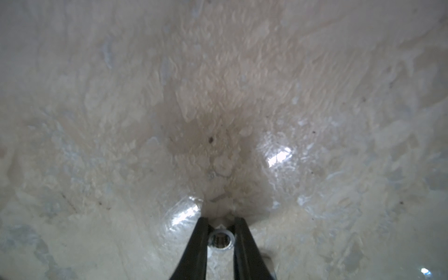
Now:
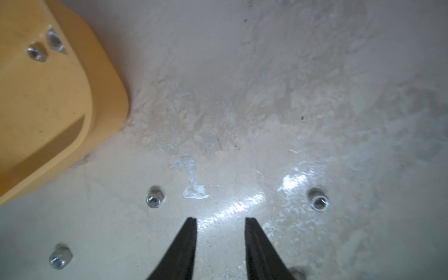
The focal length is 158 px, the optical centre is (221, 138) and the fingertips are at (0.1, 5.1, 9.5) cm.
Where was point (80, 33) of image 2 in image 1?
out of view
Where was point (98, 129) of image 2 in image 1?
out of view
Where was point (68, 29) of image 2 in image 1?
out of view
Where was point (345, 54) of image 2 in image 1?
out of view
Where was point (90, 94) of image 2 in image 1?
out of view
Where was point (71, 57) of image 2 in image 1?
out of view
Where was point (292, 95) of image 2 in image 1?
[181, 93]
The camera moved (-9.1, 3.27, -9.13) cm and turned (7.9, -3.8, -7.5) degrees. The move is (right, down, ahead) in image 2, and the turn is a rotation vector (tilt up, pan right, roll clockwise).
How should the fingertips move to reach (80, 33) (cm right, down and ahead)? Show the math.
Match in image 1: out of view, so can't triangulate
Depth ≈ 15.1 cm
Right of the camera ≈ -13.6 cm
Down from the camera ≈ -9.4 cm
Offset = (right, down, depth) − fingertips = (-13.6, -9.4, 15.1) − (0.1, 5.1, 9.5) = (-13.7, -14.5, 5.6) cm
If I closed now, would that point be between the fingertips? no
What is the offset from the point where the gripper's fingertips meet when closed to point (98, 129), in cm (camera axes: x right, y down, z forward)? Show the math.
Match in image 1: out of view, so can't triangulate
Depth ≈ 15.0 cm
Right of the camera = (x − centre x) × depth ÷ focal length = (98 − 221) × 15.0 ÷ 158 = -11.7 cm
Down from the camera = (y − centre y) × depth ÷ focal length = (129 − 138) × 15.0 ÷ 158 = -0.9 cm
Offset = (right, down, depth) − fingertips = (-11.7, -0.9, 15.0) − (0.1, 5.1, 9.5) = (-11.8, -6.0, 5.5) cm
If I closed now, would that point be between the fingertips? no
